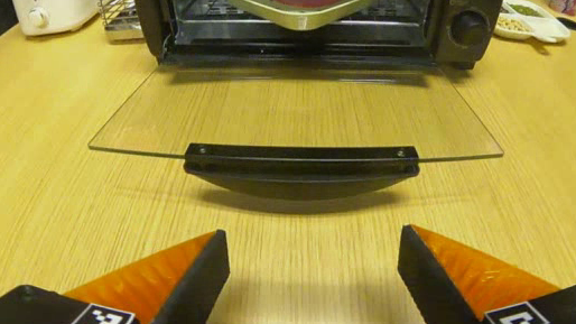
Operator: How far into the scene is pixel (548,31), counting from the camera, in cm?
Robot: 35.6 centimeters.
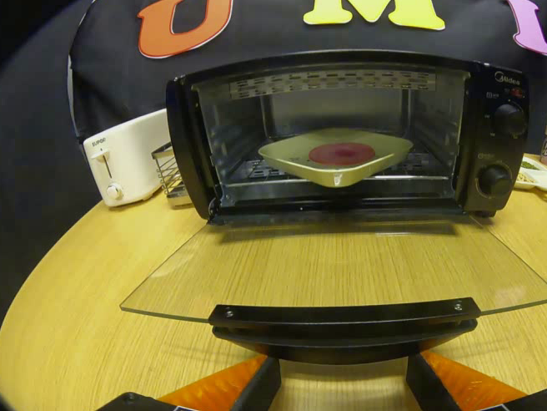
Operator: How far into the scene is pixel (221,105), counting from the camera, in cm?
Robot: 27.6 centimeters.
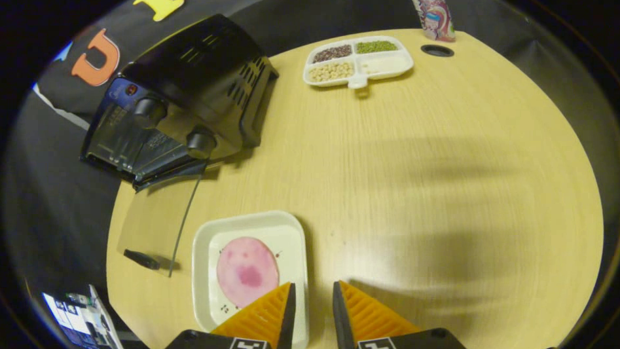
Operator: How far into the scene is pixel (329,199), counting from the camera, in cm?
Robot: 18.7 centimeters.
